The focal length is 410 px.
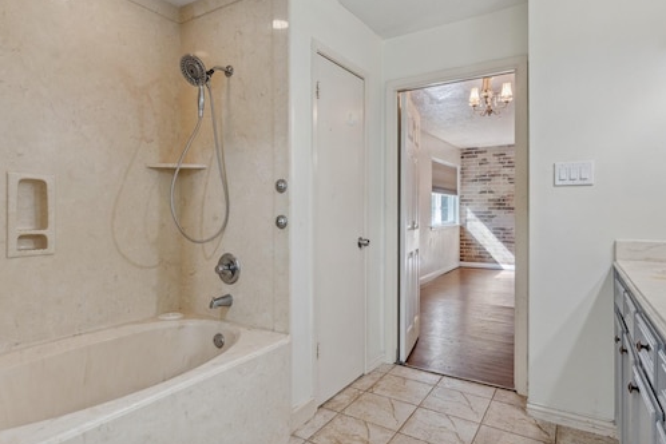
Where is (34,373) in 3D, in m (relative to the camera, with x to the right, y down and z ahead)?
(-1.28, 0.65, 1.69)

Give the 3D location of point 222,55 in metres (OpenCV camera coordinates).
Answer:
(-0.64, -0.96, 2.32)

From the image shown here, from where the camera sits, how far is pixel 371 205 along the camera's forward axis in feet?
9.50

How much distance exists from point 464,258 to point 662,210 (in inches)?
258

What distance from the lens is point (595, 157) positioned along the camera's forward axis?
2.17 m

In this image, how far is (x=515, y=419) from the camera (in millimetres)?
2325

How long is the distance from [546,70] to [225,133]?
176 cm

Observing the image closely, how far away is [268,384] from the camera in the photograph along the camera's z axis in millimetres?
1907

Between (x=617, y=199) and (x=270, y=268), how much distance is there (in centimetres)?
174

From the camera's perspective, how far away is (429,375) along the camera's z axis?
9.51ft

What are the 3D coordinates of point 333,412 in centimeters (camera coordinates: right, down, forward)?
(0, 106, 234)

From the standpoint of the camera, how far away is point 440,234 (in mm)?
7441

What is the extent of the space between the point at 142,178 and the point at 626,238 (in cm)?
255

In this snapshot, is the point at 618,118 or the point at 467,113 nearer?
the point at 618,118

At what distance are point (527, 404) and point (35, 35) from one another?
312 cm

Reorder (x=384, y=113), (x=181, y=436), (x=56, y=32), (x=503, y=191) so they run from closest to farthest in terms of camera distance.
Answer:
(x=181, y=436)
(x=56, y=32)
(x=384, y=113)
(x=503, y=191)

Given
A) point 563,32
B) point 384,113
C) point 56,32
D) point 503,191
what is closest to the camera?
point 56,32

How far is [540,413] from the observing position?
2.34 meters

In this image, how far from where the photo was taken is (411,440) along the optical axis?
208cm

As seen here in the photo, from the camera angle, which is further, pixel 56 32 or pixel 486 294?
pixel 486 294

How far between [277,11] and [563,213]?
1813mm

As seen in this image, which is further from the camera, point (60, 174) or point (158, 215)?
point (158, 215)

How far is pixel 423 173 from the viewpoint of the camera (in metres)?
6.29
